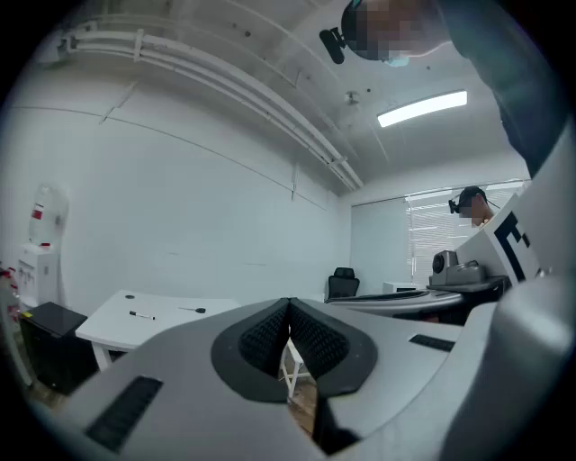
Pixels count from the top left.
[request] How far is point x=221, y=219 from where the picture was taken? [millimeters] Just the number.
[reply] 1263
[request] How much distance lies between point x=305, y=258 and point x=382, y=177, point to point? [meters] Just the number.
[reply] 2.119
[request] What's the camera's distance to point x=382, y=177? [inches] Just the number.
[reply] 86.8
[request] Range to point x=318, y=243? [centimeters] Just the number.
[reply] 219.4
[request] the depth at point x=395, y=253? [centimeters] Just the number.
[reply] 181.3
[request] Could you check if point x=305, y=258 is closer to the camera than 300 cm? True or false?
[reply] True.
